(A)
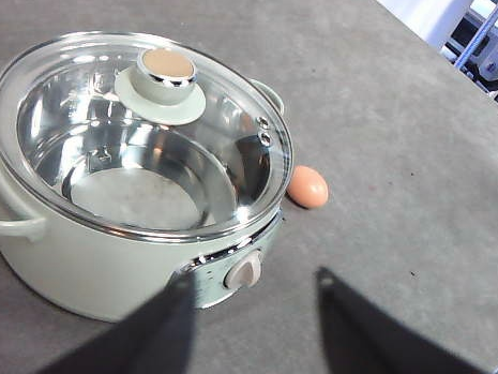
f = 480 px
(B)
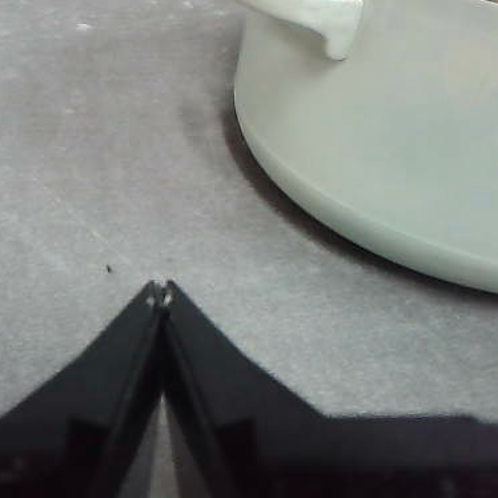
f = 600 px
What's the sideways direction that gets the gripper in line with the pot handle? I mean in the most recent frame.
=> right
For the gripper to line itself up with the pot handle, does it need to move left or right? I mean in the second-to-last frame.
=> left
